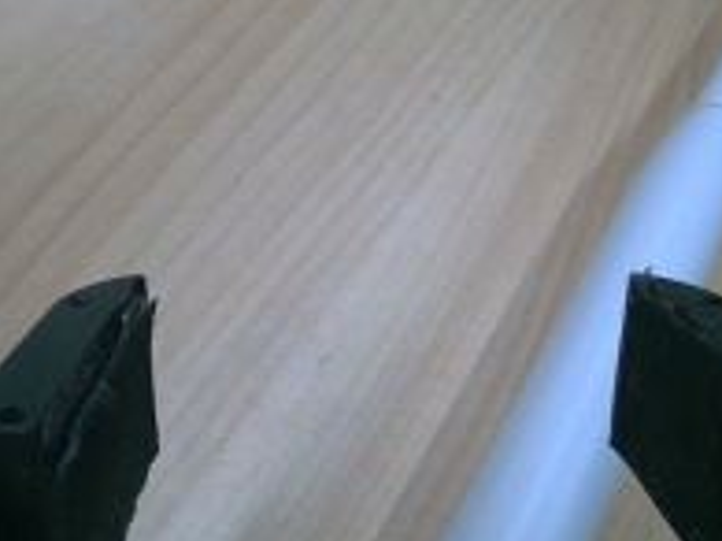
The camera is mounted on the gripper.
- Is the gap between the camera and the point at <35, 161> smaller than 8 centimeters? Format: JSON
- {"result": false}
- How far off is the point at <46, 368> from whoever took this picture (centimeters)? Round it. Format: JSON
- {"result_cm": 7}
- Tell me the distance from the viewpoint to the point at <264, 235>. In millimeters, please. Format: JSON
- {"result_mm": 192}
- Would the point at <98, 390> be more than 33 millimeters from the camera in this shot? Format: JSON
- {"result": true}
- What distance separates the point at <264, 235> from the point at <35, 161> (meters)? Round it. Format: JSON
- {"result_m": 0.06}
